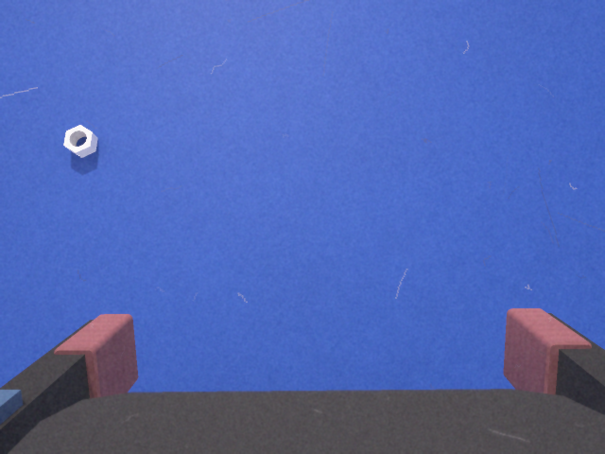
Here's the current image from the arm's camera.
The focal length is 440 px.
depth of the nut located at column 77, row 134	17 cm.
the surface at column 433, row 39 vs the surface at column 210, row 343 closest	The surface at column 210, row 343.
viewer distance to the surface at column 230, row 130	17 cm.
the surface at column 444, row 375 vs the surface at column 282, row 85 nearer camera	The surface at column 444, row 375.
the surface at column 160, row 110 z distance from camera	17 cm.
